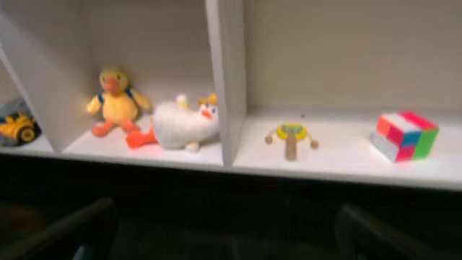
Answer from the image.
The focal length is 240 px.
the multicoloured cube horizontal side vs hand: Right
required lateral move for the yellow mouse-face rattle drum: Right
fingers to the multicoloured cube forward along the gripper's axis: 20.0 centimetres
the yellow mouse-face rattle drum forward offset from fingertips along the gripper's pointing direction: 27.9 centimetres
